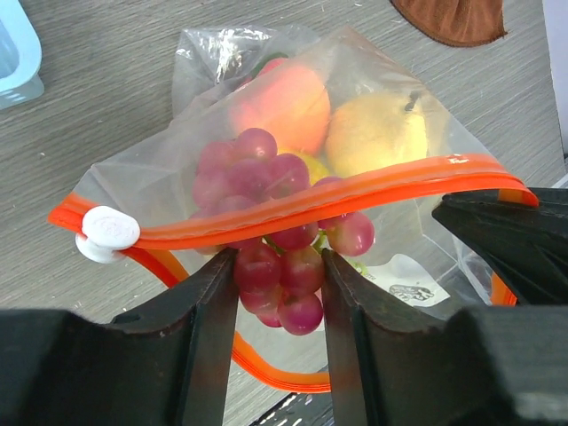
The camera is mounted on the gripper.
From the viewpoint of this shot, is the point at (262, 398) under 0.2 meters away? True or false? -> False
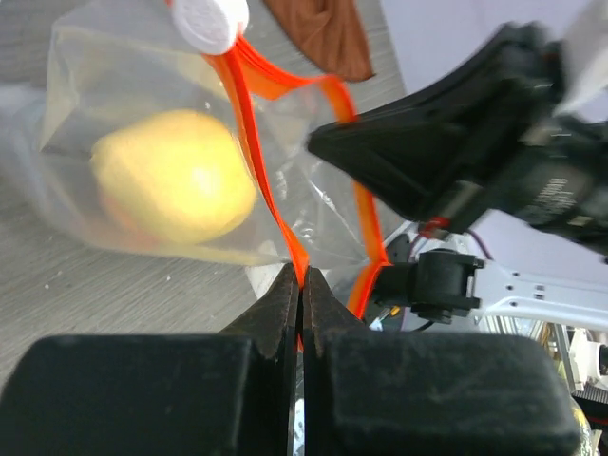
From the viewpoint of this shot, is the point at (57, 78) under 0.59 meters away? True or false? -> True
